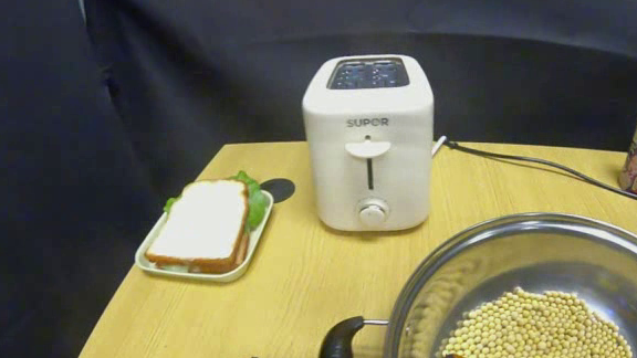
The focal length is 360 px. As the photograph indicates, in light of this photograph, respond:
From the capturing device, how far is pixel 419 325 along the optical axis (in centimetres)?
20.8

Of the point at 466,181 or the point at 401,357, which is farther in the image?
the point at 466,181

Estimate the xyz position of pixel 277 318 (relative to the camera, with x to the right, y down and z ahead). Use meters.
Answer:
(-0.038, 0.134, 0.280)

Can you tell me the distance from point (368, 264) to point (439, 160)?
0.235 metres

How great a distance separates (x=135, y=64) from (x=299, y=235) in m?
0.496

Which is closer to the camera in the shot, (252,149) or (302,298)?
(302,298)

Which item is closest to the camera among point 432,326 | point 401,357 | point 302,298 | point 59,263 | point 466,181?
point 401,357

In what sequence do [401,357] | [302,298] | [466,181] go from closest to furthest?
1. [401,357]
2. [302,298]
3. [466,181]

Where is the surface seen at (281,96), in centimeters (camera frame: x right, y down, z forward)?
(-6.5, -16.2, 59.4)

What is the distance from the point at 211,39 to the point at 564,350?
670 millimetres

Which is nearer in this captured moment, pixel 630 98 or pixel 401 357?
pixel 401 357

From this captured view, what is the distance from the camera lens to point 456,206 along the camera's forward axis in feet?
1.272

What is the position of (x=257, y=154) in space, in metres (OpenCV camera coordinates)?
(-0.097, -0.046, 0.555)

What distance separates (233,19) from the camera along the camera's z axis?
20.80 inches

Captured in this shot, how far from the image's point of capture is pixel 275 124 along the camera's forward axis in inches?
24.45

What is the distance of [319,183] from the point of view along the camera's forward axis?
341mm

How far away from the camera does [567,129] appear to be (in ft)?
1.745

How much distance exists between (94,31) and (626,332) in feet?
2.873

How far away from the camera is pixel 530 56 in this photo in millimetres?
484

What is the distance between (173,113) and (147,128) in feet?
0.213

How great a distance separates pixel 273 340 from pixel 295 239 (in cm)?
13.5

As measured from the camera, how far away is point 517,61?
494mm

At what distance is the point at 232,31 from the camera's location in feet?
1.775
